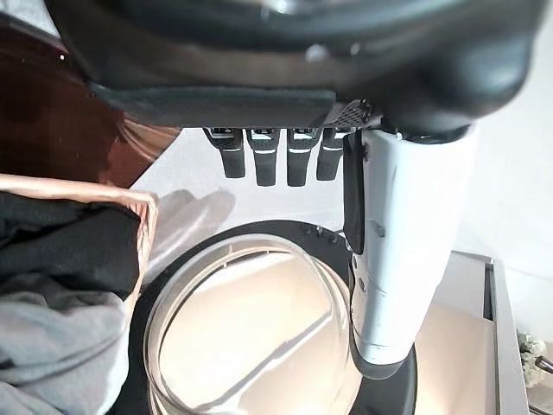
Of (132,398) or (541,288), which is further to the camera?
(541,288)

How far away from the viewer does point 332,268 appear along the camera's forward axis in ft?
1.407

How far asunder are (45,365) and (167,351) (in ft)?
0.701

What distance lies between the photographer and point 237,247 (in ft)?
1.461

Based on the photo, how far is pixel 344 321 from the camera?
1.110 ft

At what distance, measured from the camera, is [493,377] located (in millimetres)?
523

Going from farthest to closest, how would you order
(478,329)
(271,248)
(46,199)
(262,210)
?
(262,210) → (478,329) → (271,248) → (46,199)

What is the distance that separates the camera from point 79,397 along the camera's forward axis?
0.214 metres

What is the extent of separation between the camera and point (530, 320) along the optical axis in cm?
109.7

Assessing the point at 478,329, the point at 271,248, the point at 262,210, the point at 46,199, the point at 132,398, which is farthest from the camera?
the point at 262,210

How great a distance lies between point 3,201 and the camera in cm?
18.2

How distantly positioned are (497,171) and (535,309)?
57.3cm

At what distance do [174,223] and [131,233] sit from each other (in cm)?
50.3

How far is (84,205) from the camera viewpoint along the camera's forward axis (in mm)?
227

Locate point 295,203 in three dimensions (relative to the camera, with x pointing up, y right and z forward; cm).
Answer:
(0.1, 5.2, 110.4)

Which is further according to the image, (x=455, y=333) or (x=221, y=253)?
(x=455, y=333)

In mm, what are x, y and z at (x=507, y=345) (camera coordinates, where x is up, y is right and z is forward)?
(-309, 493, 599)

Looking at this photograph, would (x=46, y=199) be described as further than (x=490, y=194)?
No

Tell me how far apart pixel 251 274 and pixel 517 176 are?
3.607ft

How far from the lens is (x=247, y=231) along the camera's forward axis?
1.755 ft

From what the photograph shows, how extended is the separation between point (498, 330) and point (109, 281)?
2.704 ft

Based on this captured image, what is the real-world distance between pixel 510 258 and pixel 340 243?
1.073 metres

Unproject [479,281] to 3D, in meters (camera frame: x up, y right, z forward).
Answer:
(-0.275, 0.699, 0.979)
